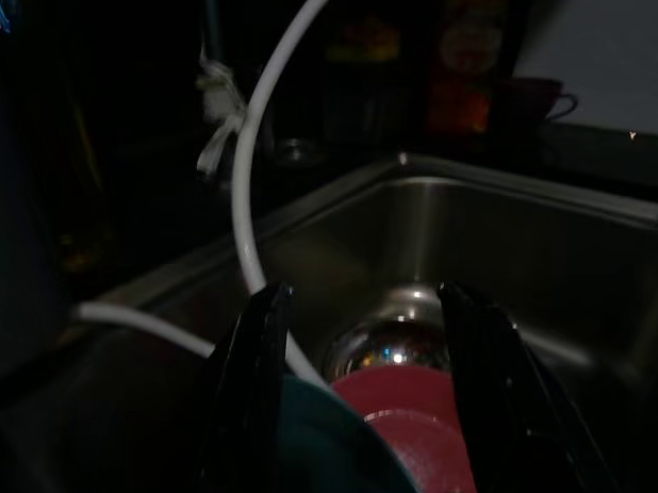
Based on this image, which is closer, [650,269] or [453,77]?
[650,269]

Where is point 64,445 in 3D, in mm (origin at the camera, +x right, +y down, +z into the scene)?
(-144, 108, 236)

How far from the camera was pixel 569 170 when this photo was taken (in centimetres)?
51.2

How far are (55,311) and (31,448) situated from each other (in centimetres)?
7.2

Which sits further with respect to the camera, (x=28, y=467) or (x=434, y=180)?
(x=434, y=180)

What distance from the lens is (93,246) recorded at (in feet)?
1.028

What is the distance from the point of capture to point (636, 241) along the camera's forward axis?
45.2 cm

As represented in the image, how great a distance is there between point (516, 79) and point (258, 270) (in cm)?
60.0

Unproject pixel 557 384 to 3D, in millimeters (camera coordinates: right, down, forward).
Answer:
(38, 23, 72)

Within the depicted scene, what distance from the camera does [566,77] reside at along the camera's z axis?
0.665 meters

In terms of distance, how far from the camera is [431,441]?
0.362 metres

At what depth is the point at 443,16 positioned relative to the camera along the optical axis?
54.9cm

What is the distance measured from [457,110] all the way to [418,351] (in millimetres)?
338

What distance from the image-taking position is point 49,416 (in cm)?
24.5

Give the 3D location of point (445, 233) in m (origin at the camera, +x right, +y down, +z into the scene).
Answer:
(0.152, -0.016, 0.562)

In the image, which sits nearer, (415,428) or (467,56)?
(415,428)

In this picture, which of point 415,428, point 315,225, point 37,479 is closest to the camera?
point 37,479

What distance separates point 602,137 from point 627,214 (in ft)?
0.691

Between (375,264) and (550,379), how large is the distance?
1.547 ft

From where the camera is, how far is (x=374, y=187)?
1.691ft

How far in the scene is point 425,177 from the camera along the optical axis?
555 millimetres

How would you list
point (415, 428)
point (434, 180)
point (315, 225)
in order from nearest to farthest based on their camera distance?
point (415, 428)
point (315, 225)
point (434, 180)

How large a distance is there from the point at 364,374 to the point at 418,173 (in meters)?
0.294
